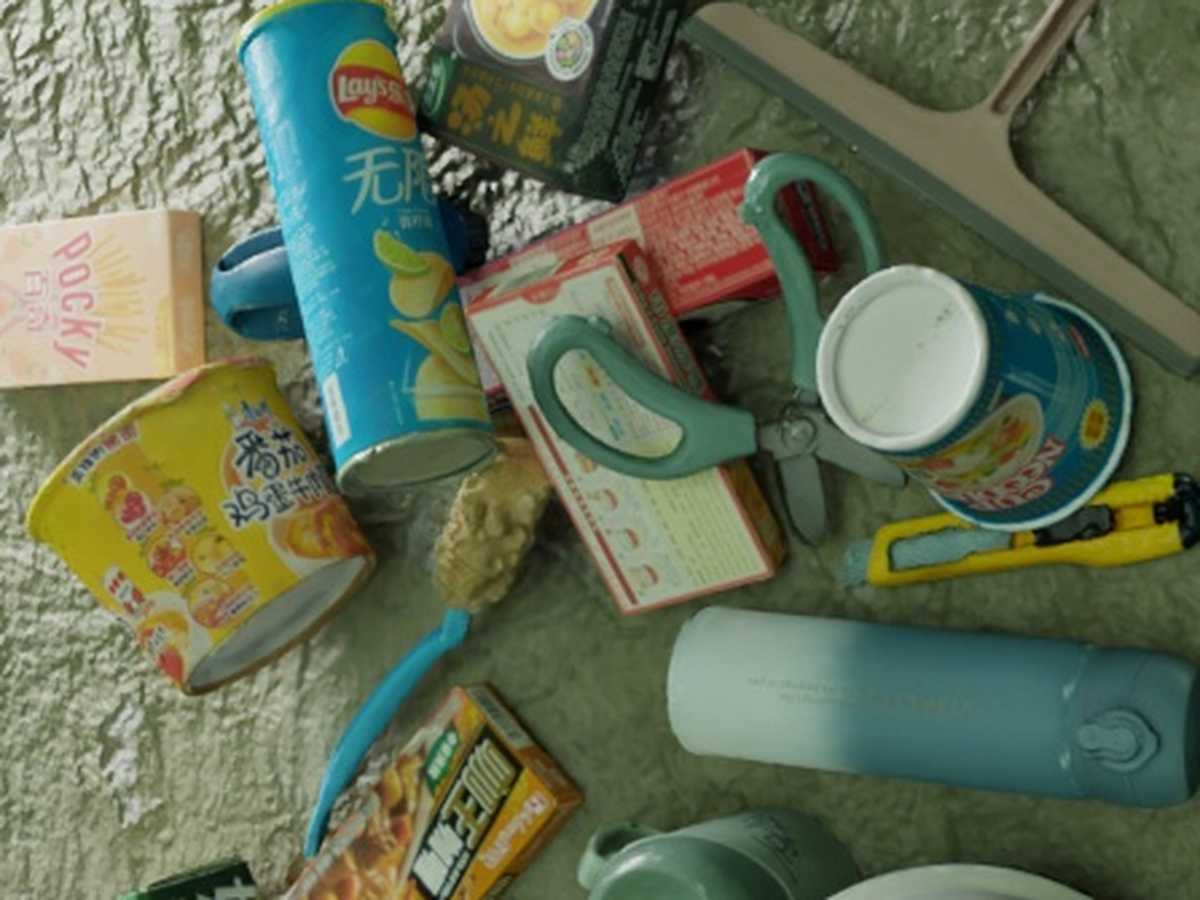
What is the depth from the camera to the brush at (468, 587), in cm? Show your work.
Edges: (513, 438), (311, 859)
Real span across the view ≈ 21.2 cm
Span in pixels = √((513 - 311)² + (859 - 438)²) = 467 px
Focal length ≈ 2460 px
Depth = focal length × real span / span in pixels = 2460 × 21.2 / 467 = 111.7 cm
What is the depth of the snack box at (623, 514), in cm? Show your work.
Edges: (544, 271), (711, 595)
Real span across the view ≈ 15.4 cm
Span in pixels = √((711 - 544)² + (595 - 271)²) = 365 px
Depth = focal length × real span / span in pixels = 2460 × 15.4 / 365 = 103.8 cm
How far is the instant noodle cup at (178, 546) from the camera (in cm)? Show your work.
Edges: (41, 545), (269, 363)
Real span across the view ≈ 13.5 cm
Span in pixels = √((269 - 41)² + (545 - 363)²) = 292 px
Depth = focal length × real span / span in pixels = 2460 × 13.5 / 292 = 113.7 cm
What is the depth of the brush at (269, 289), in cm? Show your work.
Edges: (210, 297), (488, 246)
Real span across the view ≈ 13.0 cm
Span in pixels = √((488 - 210)² + (297 - 246)²) = 283 px
Depth = focal length × real span / span in pixels = 2460 × 13.0 / 283 = 113.0 cm
